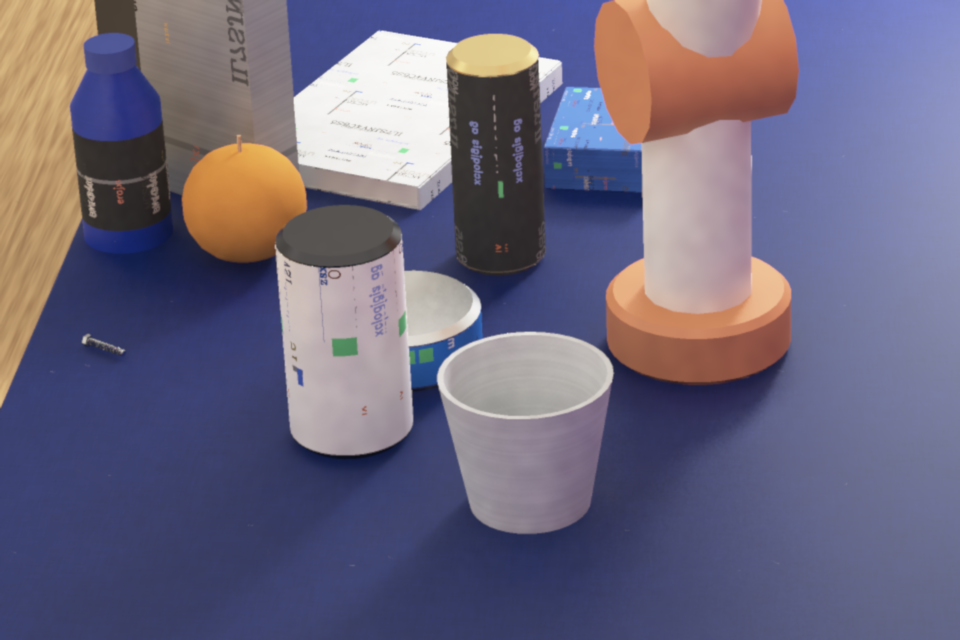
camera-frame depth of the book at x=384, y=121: 2.11 m
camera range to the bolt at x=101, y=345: 1.89 m
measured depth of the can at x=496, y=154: 1.91 m
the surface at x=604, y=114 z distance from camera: 2.07 m
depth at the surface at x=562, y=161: 2.04 m
